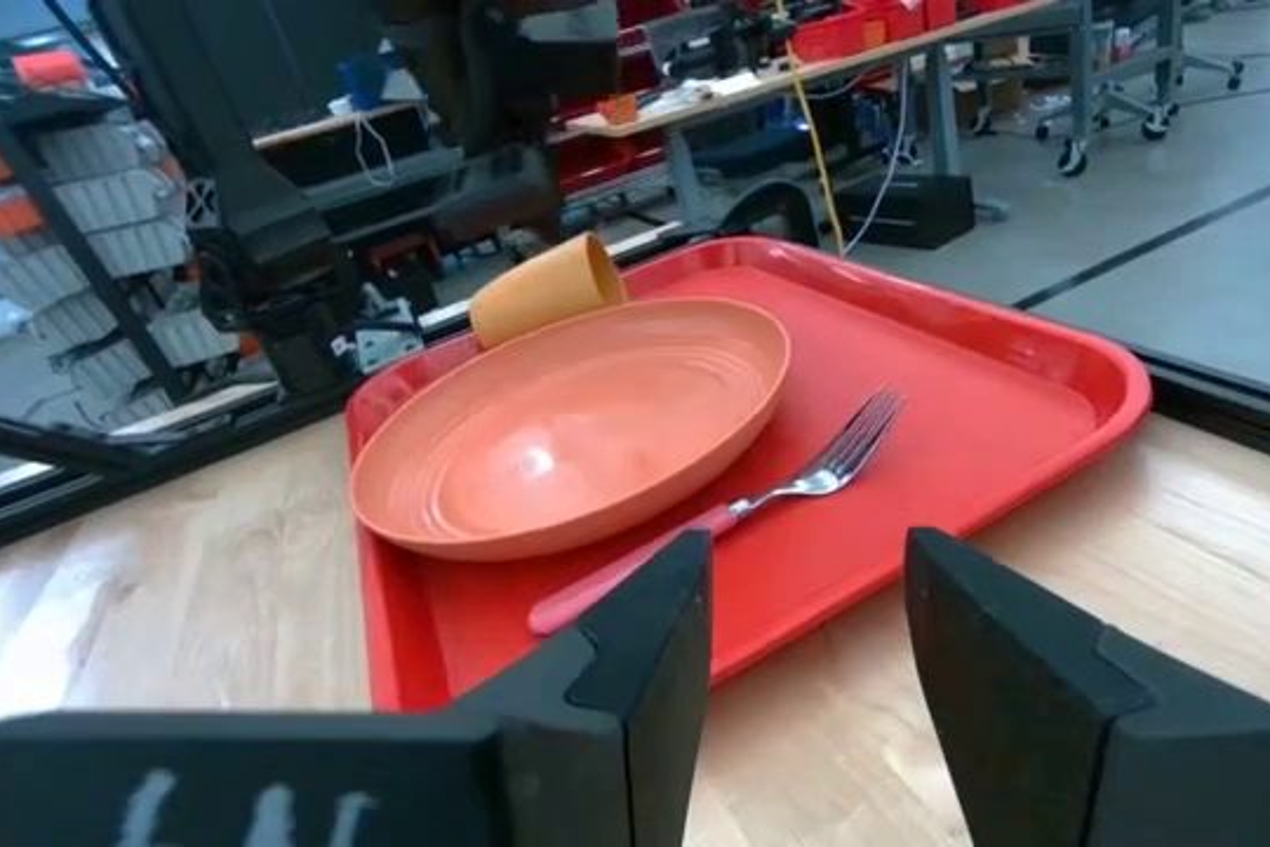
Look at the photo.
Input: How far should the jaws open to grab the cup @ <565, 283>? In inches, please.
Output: 1.9 in.
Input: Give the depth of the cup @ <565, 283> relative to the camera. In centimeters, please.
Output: 53.6 cm.
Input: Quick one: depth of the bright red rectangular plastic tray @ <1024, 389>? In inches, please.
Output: 15.0 in.
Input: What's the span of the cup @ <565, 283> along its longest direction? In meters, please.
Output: 0.109 m.
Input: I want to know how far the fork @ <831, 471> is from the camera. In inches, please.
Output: 13.9 in.
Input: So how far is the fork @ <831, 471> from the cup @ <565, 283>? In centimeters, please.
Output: 27.4 cm.
